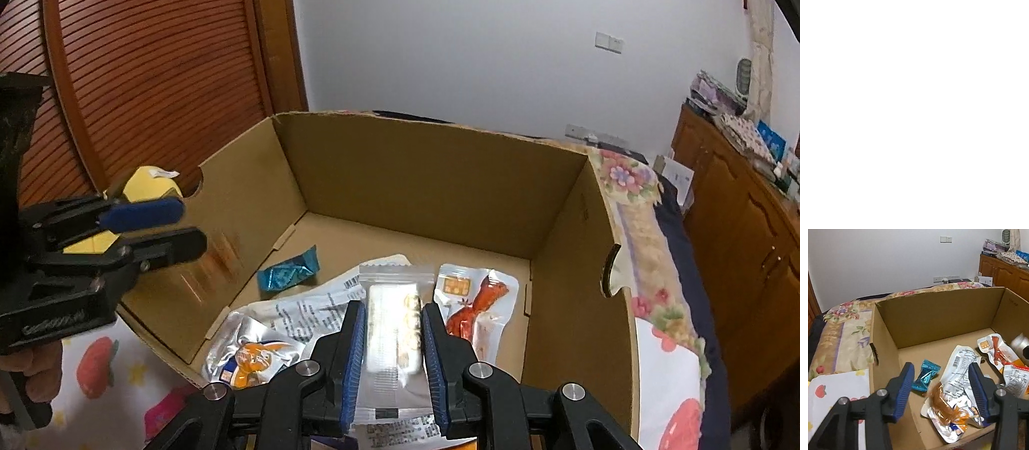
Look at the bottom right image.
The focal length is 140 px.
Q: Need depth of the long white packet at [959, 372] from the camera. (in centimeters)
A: The camera's distance to the long white packet at [959, 372] comes out to 24.3 centimeters.
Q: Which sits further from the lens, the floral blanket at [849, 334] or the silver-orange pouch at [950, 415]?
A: Comparing the floral blanket at [849, 334] and the silver-orange pouch at [950, 415], the more distant object is the floral blanket.
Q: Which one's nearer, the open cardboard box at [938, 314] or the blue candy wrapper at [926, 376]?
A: Of the open cardboard box at [938, 314] and the blue candy wrapper at [926, 376], the shallower in depth is the blue candy wrapper.
